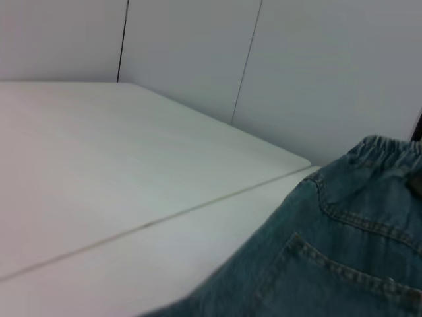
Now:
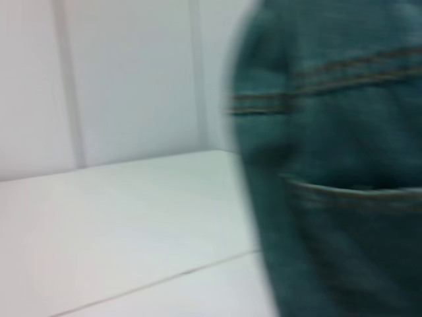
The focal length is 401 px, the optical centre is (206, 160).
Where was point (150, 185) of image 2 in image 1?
[72, 120]
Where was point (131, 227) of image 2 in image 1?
[73, 171]
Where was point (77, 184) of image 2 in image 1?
out of view
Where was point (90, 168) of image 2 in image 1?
out of view
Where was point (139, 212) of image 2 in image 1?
[74, 153]
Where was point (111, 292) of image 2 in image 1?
[84, 244]
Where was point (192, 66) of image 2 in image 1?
out of view
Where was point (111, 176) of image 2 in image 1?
[20, 99]
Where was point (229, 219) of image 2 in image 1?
[167, 171]
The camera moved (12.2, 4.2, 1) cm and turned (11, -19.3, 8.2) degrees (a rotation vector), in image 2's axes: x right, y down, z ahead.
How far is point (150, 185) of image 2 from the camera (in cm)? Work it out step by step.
Match in image 1: (72, 120)
Lens distortion: small
Without the rotation = (72, 120) rotated by (-11, 19.3, -8.2) degrees = (213, 207)
Parallax in x = 213 − 150 = 63 px
Pixels from centre = 213 − 206 = 7 px
Depth = (focal length × move right − pixels from centre × move ahead) ÷ parallax = (401 × 12.2 − 7 × 1) ÷ 63 = (4892.2 − 7) ÷ 63 = 4885.2 ÷ 63 = 77.5 cm
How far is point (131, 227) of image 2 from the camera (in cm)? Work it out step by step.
Match in image 1: (73, 171)
Lens distortion: small
Without the rotation = (73, 171) rotated by (-11, 19.3, -8.2) degrees = (219, 256)
Parallax in x = 219 − 131 = 88 px
Pixels from centre = 219 − 206 = 13 px
Depth = (focal length × move right − pixels from centre × move ahead) ÷ parallax = (401 × 12.2 − 13 × 1) ÷ 88 = (4892.2 − 13) ÷ 88 = 4879.2 ÷ 88 = 55.4 cm
